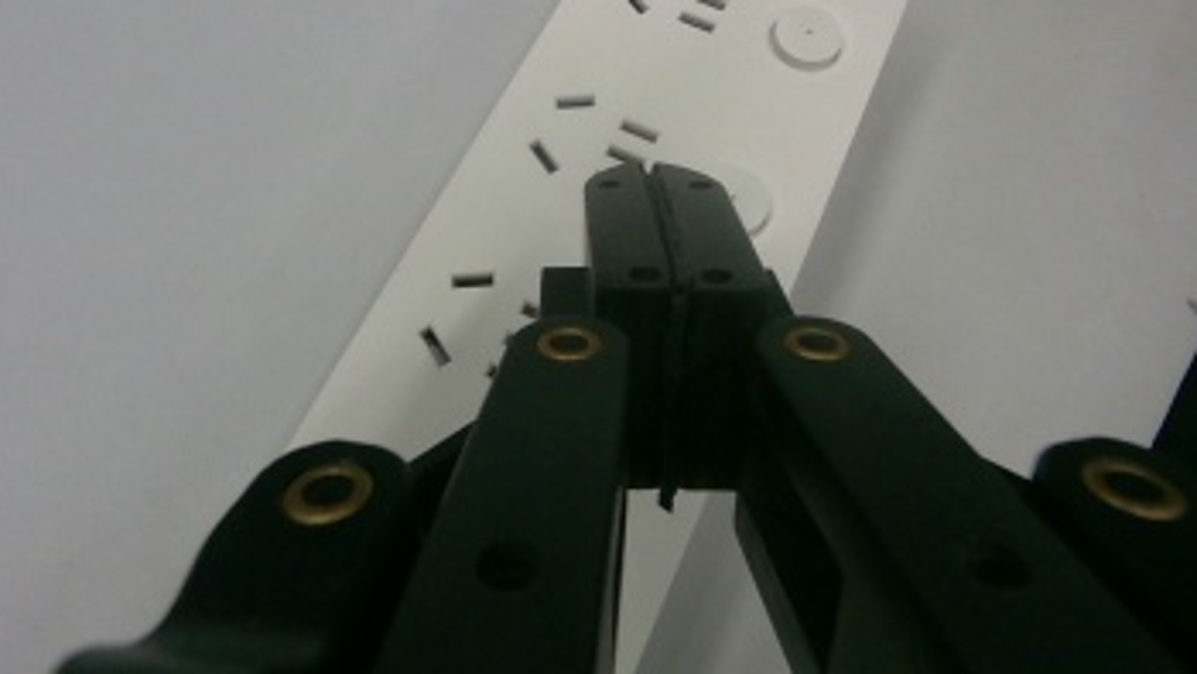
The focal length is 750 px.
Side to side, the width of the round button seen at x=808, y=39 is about 1.5 centimeters.
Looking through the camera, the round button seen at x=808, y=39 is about 15.5 centimeters away.
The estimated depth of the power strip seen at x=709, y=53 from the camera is 15.6 centimeters.
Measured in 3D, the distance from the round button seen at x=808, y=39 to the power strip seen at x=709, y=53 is 2.1 centimeters.
